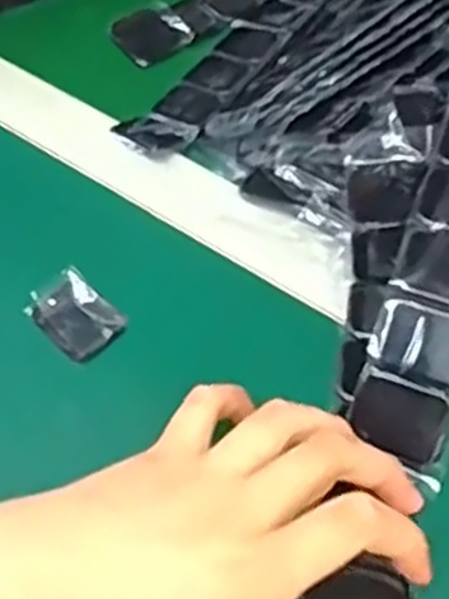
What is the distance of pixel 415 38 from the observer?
466 millimetres

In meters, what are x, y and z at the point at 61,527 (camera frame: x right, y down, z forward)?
(-0.057, 0.078, 0.309)

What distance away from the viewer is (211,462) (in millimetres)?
341

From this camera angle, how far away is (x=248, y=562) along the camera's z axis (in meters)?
0.311

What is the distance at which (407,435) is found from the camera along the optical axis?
0.375 meters

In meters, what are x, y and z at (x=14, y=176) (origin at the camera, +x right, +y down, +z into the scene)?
(-0.117, -0.069, 0.468)

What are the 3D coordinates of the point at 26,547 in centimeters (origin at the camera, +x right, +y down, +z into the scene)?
(-6.8, 8.3, 30.1)

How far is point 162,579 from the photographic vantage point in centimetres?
30.3

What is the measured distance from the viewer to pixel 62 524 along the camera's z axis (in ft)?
1.015

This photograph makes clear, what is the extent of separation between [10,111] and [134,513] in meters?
0.271

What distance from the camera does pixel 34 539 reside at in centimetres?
30.3

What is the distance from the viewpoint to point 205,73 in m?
0.519

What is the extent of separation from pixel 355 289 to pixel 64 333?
0.471ft

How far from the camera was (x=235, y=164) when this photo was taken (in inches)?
18.39

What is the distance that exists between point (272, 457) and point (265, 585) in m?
0.049
